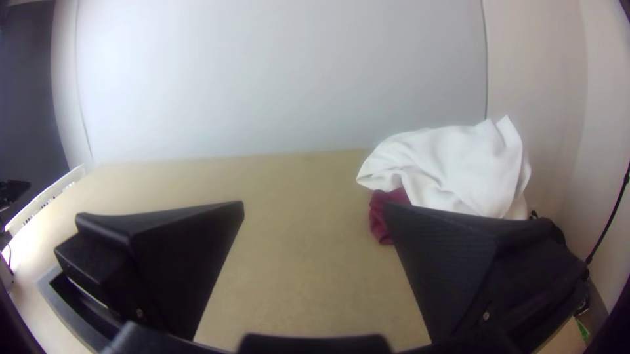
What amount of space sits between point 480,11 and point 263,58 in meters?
0.732

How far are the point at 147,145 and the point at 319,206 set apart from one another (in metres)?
0.750

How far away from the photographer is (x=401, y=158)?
32.0cm

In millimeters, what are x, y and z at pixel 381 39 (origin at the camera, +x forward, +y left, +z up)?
(560, -185, 311)

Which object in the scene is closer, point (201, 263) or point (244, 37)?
point (201, 263)

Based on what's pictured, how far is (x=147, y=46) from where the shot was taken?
22.18 inches

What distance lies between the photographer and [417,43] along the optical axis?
55.7 centimetres

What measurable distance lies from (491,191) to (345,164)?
0.328 metres

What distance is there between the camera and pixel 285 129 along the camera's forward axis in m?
0.663

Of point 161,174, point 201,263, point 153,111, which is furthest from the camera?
point 153,111

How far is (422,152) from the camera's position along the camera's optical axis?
0.295 meters

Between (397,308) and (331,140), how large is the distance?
53.7cm

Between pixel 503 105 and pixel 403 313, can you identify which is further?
pixel 503 105

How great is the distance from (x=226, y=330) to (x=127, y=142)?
2.984 ft

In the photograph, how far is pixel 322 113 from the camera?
642 millimetres

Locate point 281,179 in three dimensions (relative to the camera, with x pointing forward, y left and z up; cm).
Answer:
(44.1, 6.8, -5.9)

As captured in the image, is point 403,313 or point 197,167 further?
point 197,167

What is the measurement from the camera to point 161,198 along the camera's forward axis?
1.286 ft

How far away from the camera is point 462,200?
0.208 m

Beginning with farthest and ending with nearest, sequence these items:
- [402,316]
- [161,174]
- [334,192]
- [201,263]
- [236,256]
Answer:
[161,174] > [334,192] > [236,256] > [402,316] > [201,263]

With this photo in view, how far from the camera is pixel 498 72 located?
532 mm

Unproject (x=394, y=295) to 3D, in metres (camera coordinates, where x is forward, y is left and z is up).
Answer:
(0.180, -0.078, -0.145)

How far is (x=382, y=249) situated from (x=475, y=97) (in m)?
0.652
